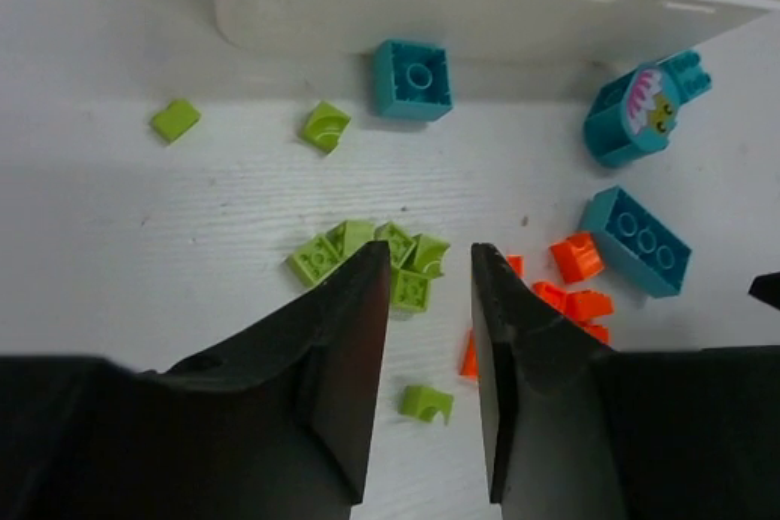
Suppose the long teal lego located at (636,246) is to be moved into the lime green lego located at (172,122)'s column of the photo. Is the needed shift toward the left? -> Yes.
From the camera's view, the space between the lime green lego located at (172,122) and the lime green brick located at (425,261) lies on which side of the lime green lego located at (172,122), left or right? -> Right.
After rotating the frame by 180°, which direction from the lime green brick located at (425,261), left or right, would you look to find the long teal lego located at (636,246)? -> Left.
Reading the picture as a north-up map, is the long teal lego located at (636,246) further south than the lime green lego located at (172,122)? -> Yes.
